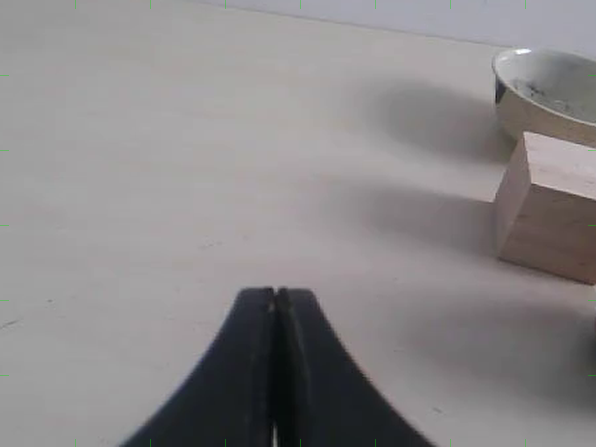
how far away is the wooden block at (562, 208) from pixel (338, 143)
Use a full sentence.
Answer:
Taking depth into account, pixel (338, 143) and the wooden block at (562, 208) are 0.170 metres apart.
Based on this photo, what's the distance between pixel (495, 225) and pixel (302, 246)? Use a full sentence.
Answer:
From pixel (495, 225) to pixel (302, 246) it is 0.131 metres.
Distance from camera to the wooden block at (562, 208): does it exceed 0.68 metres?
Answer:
No
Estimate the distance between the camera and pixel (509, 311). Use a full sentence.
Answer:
The depth at pixel (509, 311) is 0.377 metres.
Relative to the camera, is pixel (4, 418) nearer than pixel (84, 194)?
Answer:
Yes
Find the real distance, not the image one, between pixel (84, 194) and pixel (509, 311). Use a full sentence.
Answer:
The actual distance between pixel (84, 194) and pixel (509, 311) is close to 0.262 metres.
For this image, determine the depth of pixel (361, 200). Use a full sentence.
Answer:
Seen from the camera, pixel (361, 200) lies at a depth of 0.438 metres.
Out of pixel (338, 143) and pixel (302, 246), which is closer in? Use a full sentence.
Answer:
Of pixel (338, 143) and pixel (302, 246), the one in front from the camera's view is pixel (302, 246).
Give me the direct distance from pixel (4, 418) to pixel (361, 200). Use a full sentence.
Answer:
Taking depth into account, pixel (4, 418) and pixel (361, 200) are 0.247 metres apart.
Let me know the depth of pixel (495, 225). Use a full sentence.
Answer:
Pixel (495, 225) has a depth from the camera of 0.429 metres.
